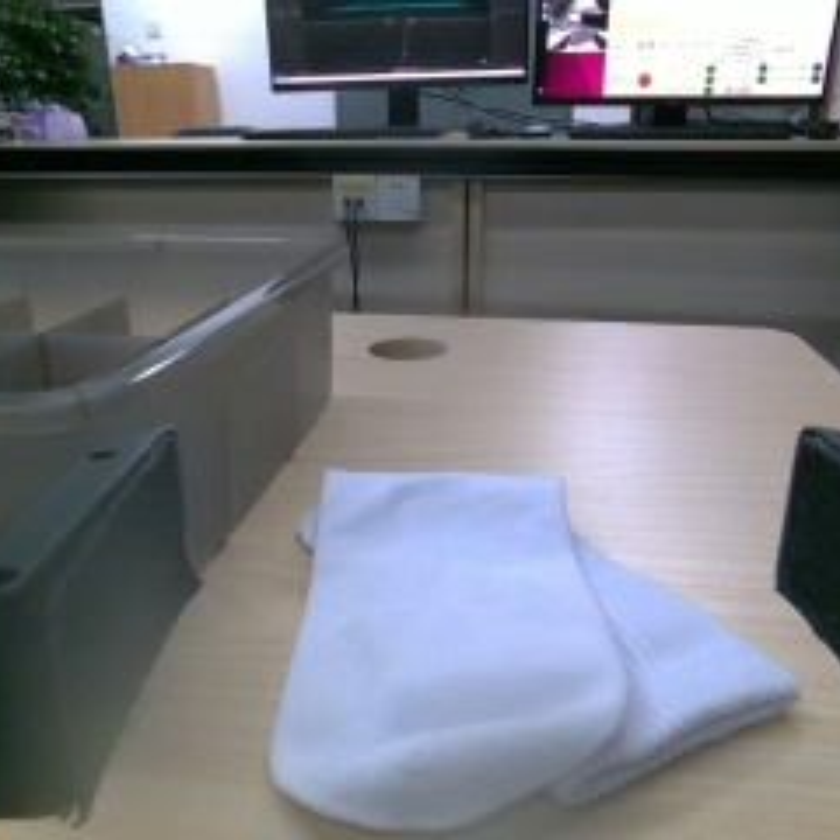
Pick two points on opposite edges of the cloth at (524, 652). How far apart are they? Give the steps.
Physical span ~ 11.9 cm
Endpoints: (294, 647), (766, 659)
Span in pixels = sqrt((766 - 294)**2 + (659 - 647)**2) = 472 px
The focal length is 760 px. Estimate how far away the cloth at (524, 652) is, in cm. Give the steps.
Distance = focal length * physical span / span in pixels = 760 * 11.9 / 472 = 19.2 cm
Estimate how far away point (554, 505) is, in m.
0.253
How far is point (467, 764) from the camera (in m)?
0.158
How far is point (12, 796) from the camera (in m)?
0.067
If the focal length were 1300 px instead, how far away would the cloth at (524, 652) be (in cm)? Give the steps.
Distance = focal length * physical span / span in pixels = 1300 * 11.9 / 472 = 32.8 cm
